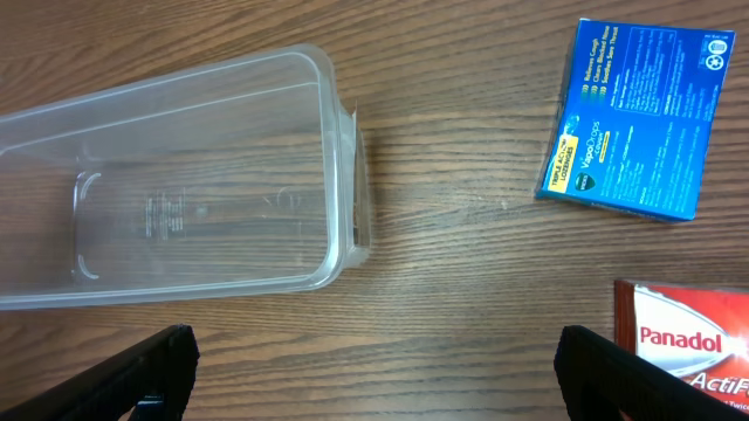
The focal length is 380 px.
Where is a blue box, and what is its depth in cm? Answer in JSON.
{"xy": [646, 71], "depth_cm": 22.3}
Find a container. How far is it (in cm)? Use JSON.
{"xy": [183, 176], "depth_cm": 34.0}
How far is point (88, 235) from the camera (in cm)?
36.1
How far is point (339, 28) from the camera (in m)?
0.316
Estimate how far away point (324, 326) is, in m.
0.289
